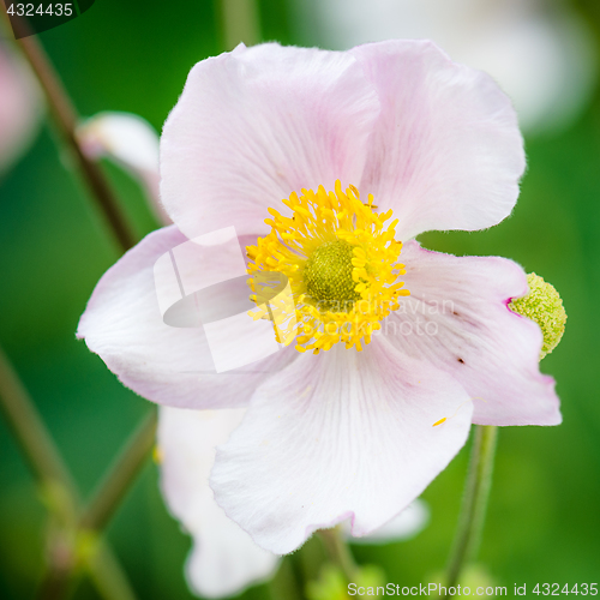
40 millimetres: is the yellow stamen ring wider than that? Reply YES or NO.
NO
Is the japanese anemone flower located at [337, 279] small enough across to fit a 140 millimetres opening? Reply YES or NO.
YES
Any idea how far the yellow stamen ring located at [334, 265] is from the japanese anemone flower located at [337, 279]?
roughly 2 millimetres
What length does the pink petal located at [337, 444] have?
roughly 34 millimetres
